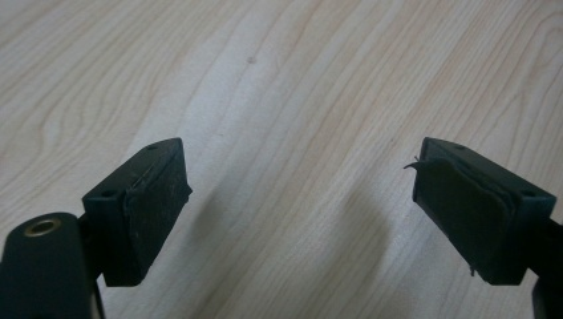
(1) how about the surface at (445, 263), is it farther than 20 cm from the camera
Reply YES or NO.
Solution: NO
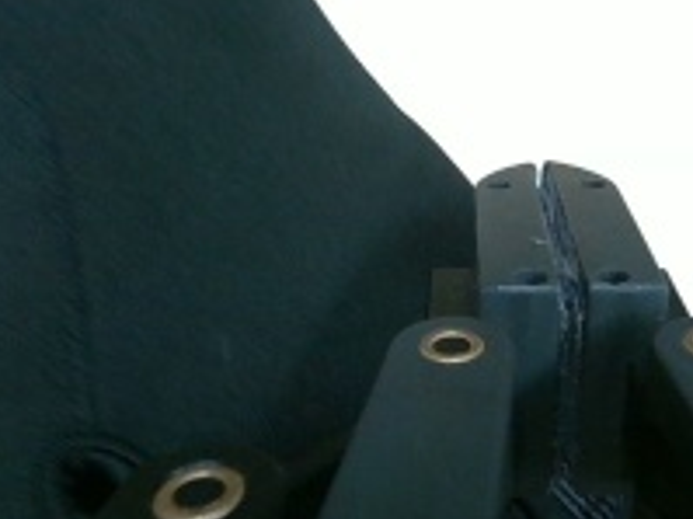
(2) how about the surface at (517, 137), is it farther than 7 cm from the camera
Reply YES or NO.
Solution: YES
